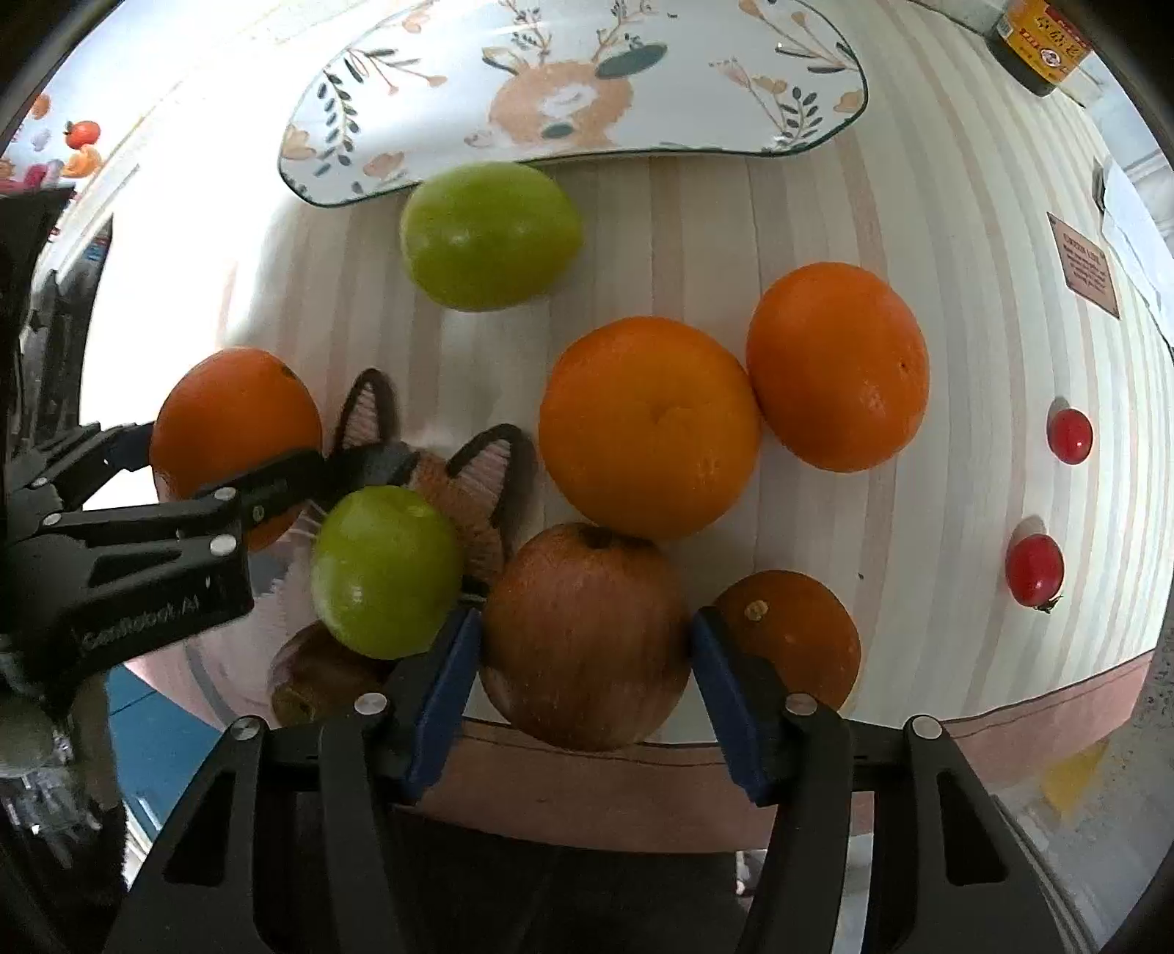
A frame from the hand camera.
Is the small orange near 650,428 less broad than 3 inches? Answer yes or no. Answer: Yes
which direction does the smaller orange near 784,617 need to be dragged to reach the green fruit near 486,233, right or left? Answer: Left
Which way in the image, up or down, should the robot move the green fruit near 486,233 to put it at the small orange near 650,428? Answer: Down
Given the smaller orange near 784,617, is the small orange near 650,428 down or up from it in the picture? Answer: Up
